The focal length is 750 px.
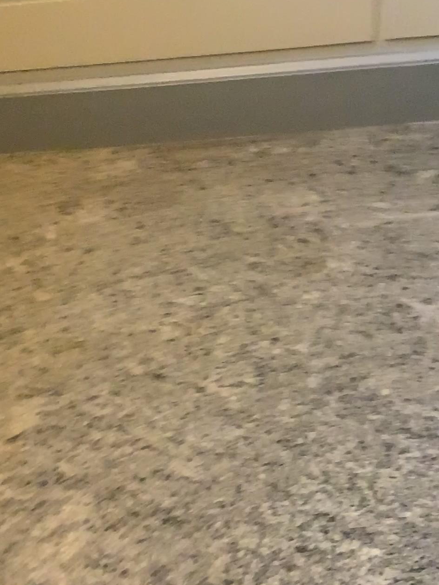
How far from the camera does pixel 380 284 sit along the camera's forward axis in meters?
2.30

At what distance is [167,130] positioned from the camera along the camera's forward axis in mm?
3273

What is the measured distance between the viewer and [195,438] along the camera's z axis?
1.85 metres

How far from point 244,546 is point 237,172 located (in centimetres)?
176

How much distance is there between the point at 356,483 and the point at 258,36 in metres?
2.04

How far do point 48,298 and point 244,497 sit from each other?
1.04 m

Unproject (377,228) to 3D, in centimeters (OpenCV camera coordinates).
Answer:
(54, -22, 257)

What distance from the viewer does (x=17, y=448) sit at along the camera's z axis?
1.88 metres

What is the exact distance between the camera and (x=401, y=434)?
5.88ft

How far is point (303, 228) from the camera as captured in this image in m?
2.61

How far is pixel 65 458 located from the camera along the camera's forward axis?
1.84m

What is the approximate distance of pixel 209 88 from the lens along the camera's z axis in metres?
3.18

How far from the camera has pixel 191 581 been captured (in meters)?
1.53

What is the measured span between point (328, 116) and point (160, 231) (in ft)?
3.28

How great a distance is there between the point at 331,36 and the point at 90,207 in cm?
120

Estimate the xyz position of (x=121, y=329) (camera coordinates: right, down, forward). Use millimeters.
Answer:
(-291, 111, 2235)

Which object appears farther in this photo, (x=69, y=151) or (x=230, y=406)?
(x=69, y=151)

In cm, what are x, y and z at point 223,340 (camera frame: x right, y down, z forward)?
(1, 14, 215)

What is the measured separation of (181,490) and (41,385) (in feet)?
1.88
